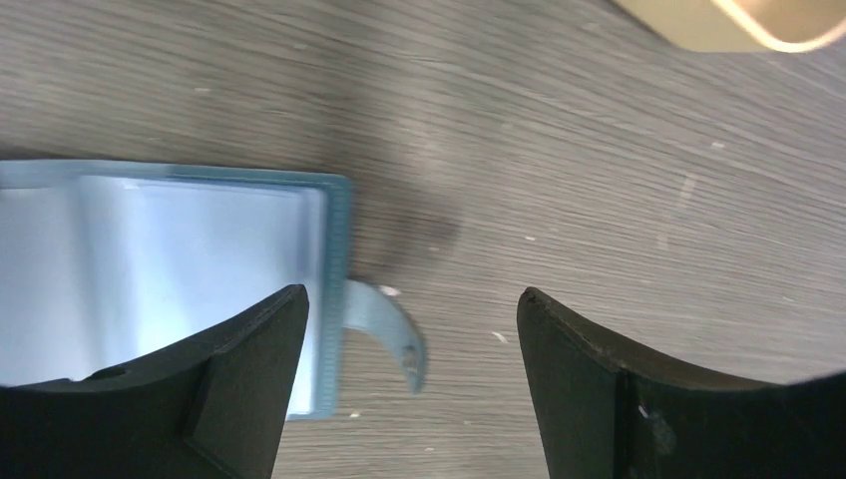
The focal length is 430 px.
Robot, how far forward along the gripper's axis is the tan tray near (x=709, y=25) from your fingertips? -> 61mm
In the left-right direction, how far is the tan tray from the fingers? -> 98mm right
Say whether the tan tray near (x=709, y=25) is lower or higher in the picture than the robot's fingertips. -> higher
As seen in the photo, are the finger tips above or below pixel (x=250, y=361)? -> above
